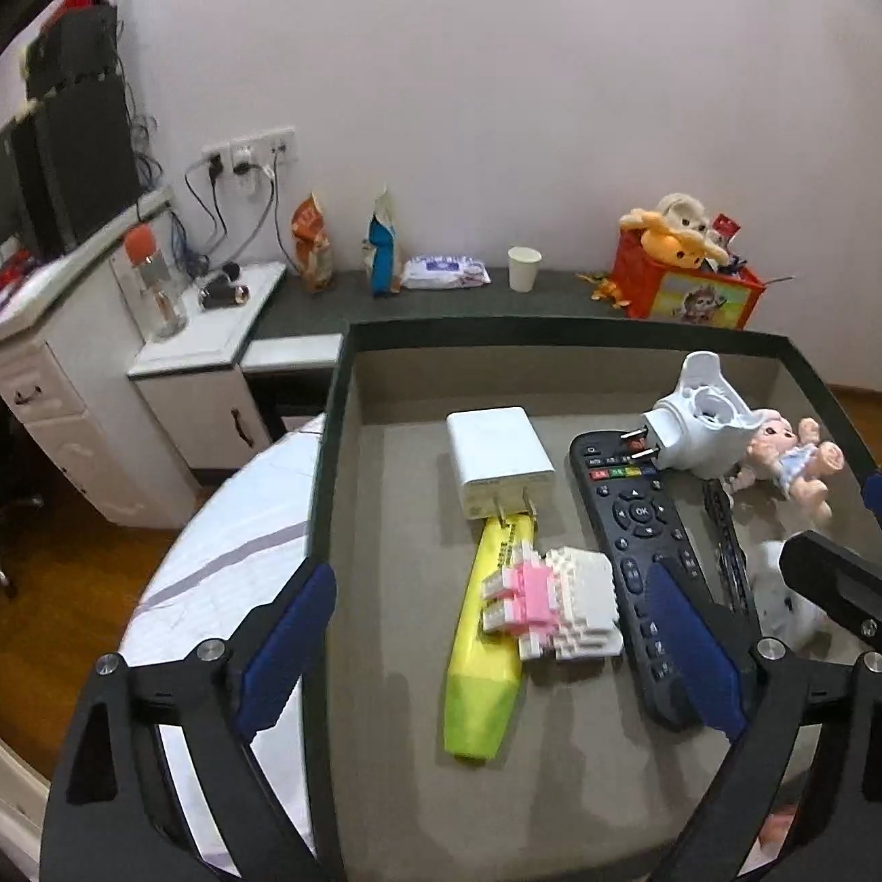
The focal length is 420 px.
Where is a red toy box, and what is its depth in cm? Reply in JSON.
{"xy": [689, 285], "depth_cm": 79.4}
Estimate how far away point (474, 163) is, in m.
0.78
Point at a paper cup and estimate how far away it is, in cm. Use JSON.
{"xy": [523, 268], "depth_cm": 86.8}
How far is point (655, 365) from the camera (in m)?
0.23
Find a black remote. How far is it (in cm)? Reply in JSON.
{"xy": [633, 541], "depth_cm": 17.2}
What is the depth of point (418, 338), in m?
0.20
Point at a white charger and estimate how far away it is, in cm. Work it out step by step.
Position in the image: (496, 455)
Edge pixels: (455, 469), (545, 452)
Apparent size = √((545 − 455)² + (469 − 452)²) = 92 px
True size ≈ 4.0 cm
Depth = focal length × true size / apparent size = 420 × 4.0 / 92 = 18.3 cm
